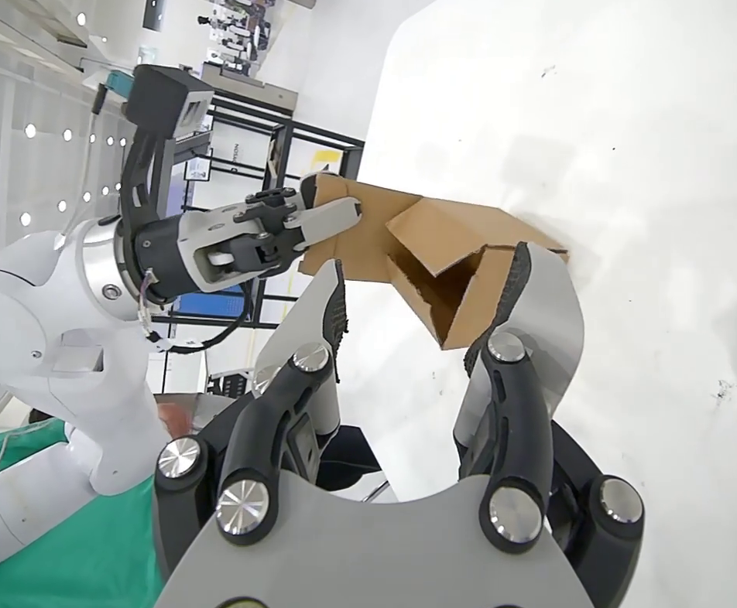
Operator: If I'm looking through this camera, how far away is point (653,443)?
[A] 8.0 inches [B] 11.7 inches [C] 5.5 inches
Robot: A
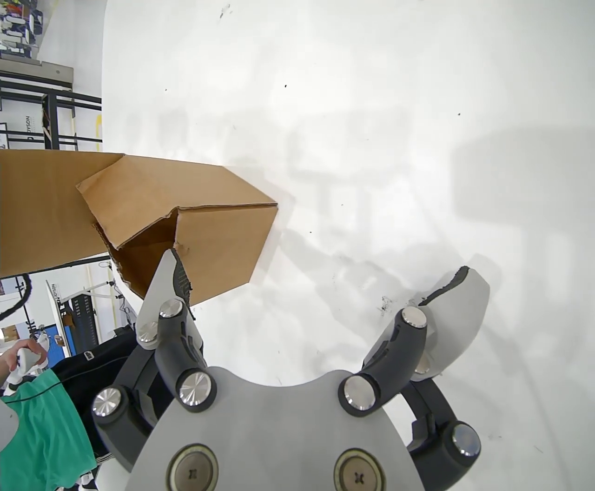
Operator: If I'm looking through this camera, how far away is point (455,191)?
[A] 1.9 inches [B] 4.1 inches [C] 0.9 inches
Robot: B
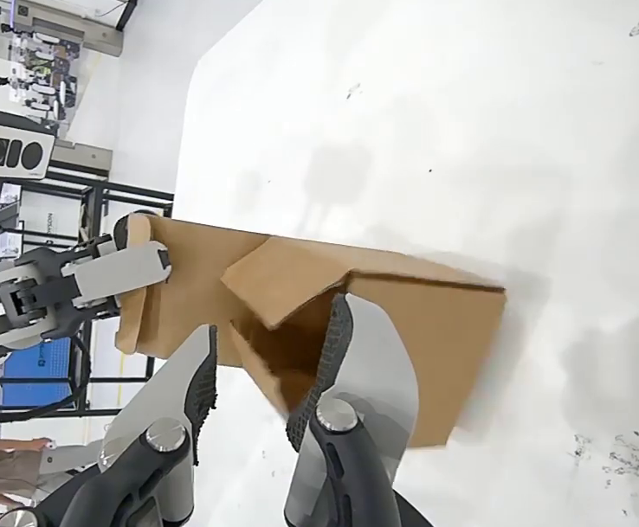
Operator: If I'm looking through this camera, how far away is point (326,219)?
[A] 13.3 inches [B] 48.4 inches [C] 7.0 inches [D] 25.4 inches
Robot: A
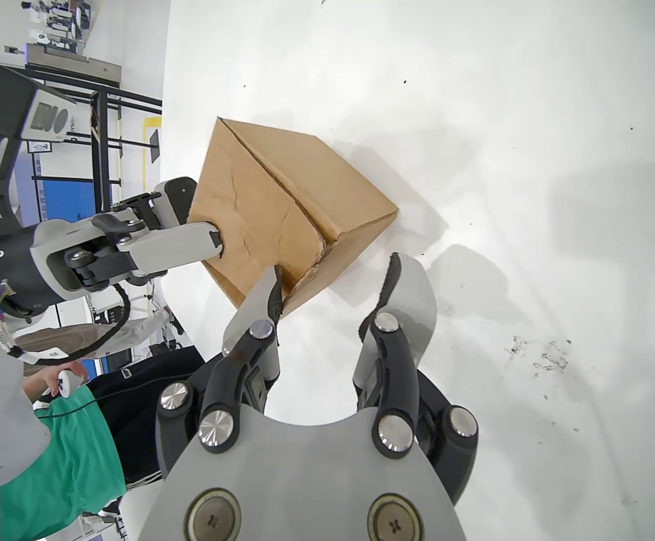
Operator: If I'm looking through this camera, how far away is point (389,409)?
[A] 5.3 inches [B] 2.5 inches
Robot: B
